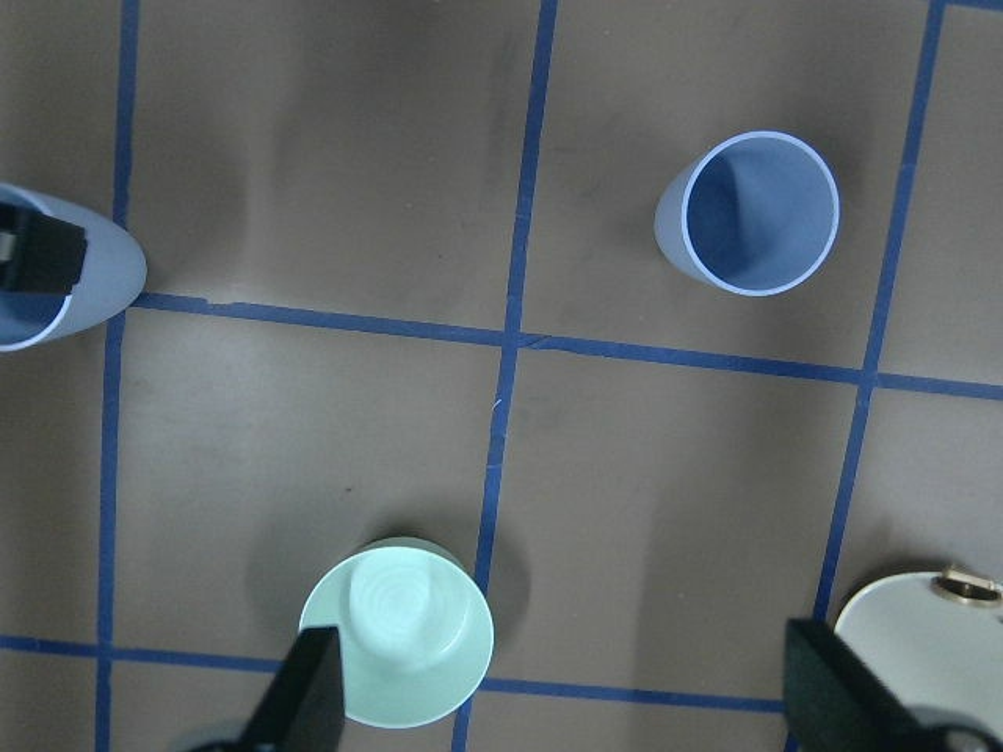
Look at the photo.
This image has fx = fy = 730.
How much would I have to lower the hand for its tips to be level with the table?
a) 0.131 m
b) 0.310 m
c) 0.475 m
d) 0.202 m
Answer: b
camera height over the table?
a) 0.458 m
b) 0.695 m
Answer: a
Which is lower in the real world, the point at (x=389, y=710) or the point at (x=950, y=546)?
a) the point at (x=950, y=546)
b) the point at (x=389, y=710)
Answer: a
